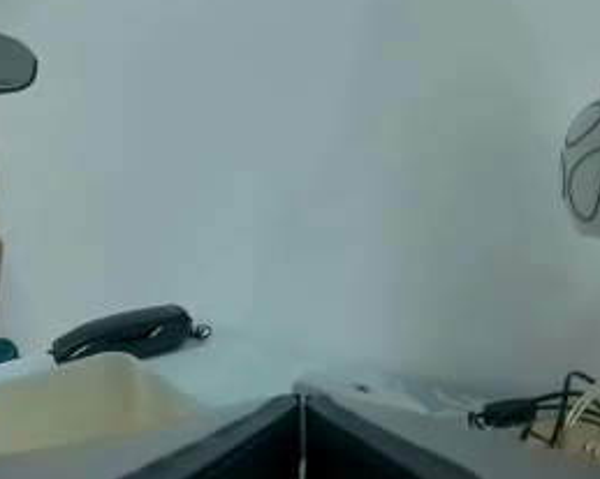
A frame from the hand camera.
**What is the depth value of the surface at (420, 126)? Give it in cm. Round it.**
45 centimetres.

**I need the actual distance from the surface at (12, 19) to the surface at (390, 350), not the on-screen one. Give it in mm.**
1814 millimetres.

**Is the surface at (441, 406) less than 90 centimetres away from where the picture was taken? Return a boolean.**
True

